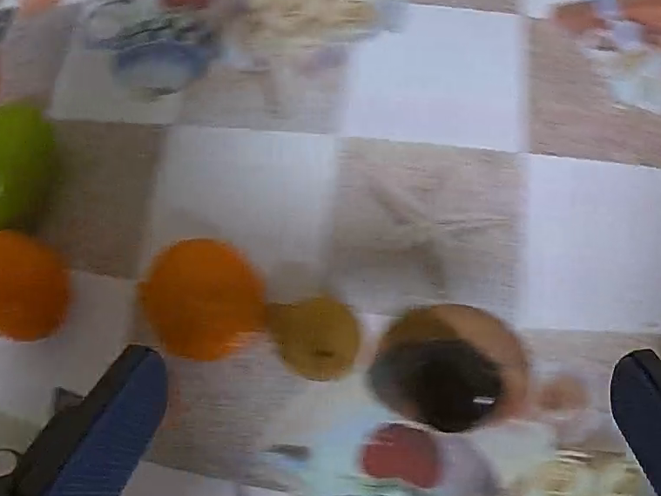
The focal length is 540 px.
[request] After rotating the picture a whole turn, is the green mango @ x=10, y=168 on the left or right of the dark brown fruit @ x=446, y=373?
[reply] Left
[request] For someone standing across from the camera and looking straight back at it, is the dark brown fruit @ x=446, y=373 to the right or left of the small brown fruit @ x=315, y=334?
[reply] Left
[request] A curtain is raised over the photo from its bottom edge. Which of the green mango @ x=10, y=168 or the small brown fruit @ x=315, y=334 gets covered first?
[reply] The small brown fruit
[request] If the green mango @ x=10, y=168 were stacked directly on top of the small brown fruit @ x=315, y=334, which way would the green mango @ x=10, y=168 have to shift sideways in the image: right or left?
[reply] Right
